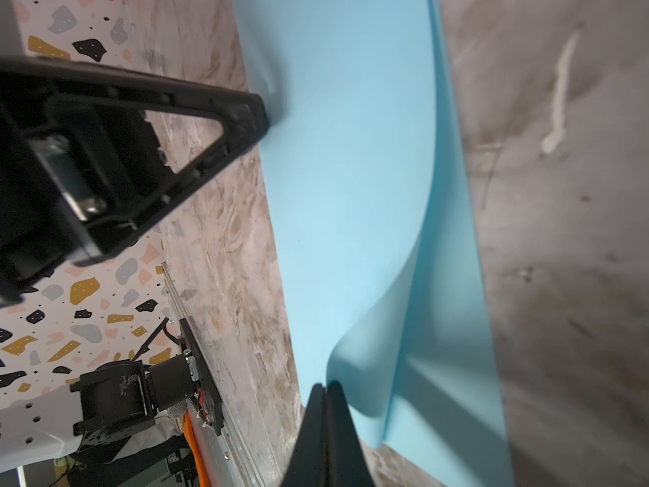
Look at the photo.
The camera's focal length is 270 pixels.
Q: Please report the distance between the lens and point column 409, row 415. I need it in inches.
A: 4 in.
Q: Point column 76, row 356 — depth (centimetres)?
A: 62 cm.
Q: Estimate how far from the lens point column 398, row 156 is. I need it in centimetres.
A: 7 cm.
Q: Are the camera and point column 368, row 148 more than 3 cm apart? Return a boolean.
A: True
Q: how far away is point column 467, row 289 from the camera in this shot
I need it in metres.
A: 0.07 m.
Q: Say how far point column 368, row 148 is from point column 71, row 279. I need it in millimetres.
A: 730 mm.
